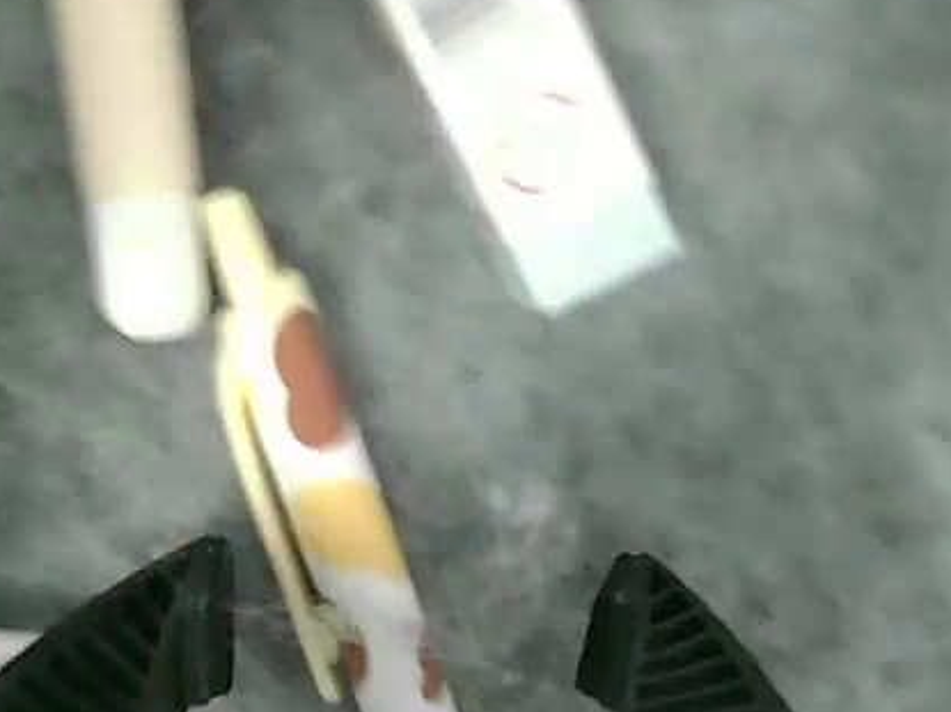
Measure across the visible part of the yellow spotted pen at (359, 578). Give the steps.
True span ≈ 1.5 cm
Edges: (286, 604), (405, 562)
Apparent span = √((405 − 286)² + (604 − 562)²) = 126 px
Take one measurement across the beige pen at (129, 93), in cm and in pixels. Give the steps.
True span ≈ 1.4 cm
Edges: (64, 102), (189, 86)
Apparent span = √((189 − 64)² + (102 − 86)²) = 126 px
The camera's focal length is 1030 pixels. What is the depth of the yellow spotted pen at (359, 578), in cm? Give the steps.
Depth = focal length × true span ÷ apparent span = 1030 × 1.5 ÷ 126 = 12.3 cm
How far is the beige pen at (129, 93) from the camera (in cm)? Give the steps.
Depth = focal length × true span ÷ apparent span = 1030 × 1.4 ÷ 126 = 11.4 cm
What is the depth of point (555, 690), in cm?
13.2
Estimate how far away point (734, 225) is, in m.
0.126
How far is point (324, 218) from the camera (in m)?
0.123
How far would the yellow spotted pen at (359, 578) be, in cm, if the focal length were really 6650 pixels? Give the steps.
Depth = focal length × true span ÷ apparent span = 6650 × 1.5 ÷ 126 = 79.2 cm
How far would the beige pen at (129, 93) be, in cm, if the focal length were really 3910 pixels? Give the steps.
Depth = focal length × true span ÷ apparent span = 3910 × 1.4 ÷ 126 = 43.4 cm
